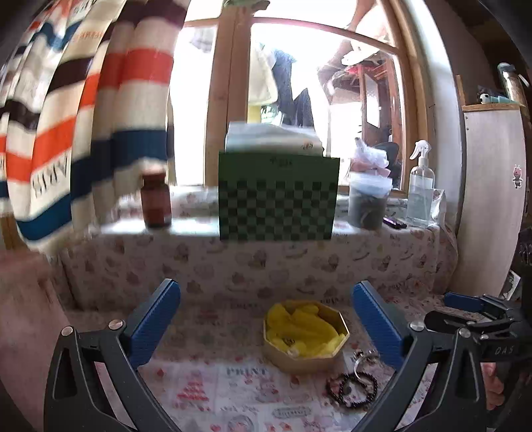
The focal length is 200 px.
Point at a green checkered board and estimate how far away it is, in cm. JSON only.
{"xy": [255, 209], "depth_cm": 28.9}
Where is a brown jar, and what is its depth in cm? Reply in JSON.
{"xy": [156, 191], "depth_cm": 32.0}
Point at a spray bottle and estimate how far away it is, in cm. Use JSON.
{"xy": [422, 176], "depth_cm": 38.2}
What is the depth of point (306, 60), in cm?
74.1
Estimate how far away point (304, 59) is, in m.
0.733
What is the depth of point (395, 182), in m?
0.537
